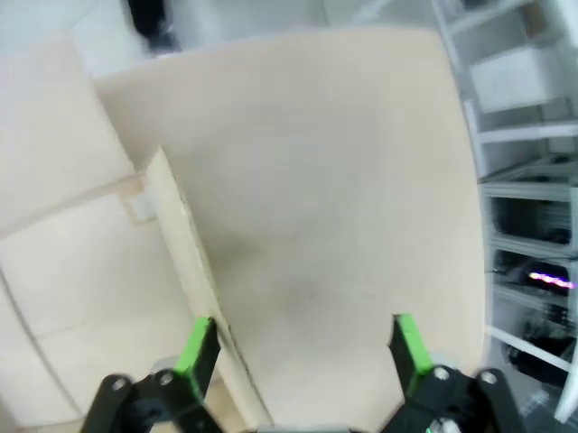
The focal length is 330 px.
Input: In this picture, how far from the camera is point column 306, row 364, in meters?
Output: About 0.384 m.
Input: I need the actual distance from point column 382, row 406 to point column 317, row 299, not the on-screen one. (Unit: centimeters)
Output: approx 22.8 cm
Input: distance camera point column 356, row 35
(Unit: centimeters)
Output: Its depth is about 35.0 cm.
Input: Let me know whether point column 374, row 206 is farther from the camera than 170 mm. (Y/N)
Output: Y
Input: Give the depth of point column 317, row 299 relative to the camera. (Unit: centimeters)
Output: It's roughly 37.4 cm from the lens.
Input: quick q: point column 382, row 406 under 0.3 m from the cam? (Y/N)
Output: N
